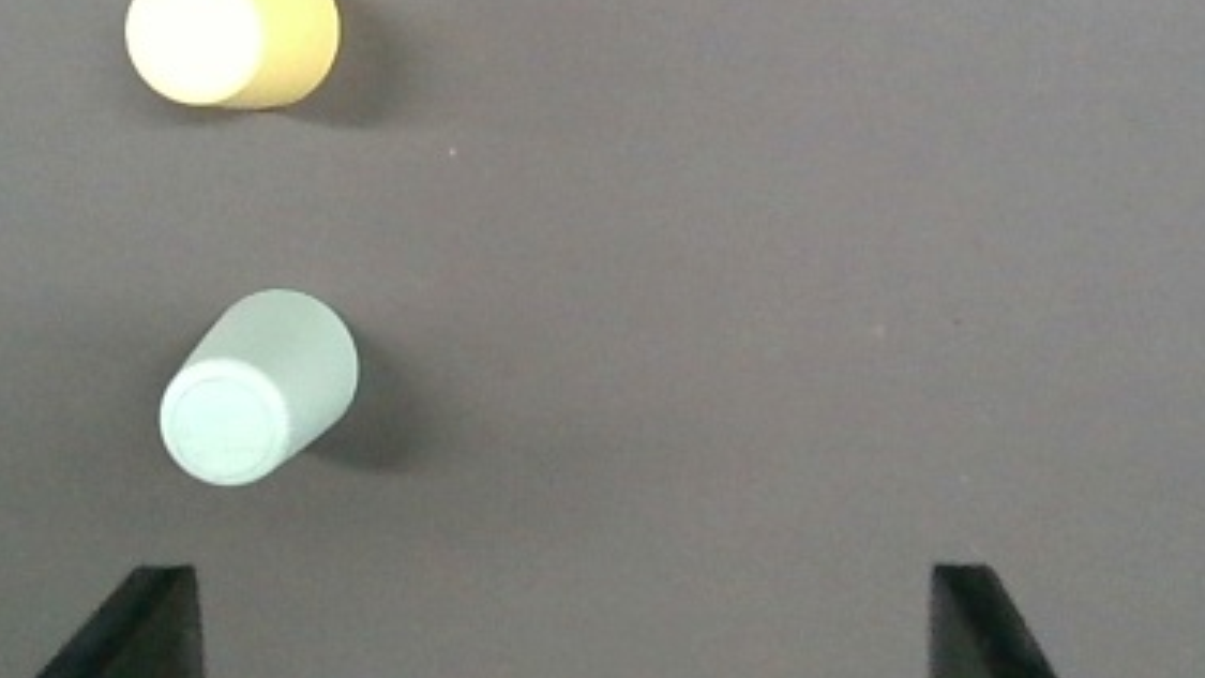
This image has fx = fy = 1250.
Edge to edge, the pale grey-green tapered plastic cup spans 65 mm.
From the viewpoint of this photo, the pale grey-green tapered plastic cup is 521 mm away.
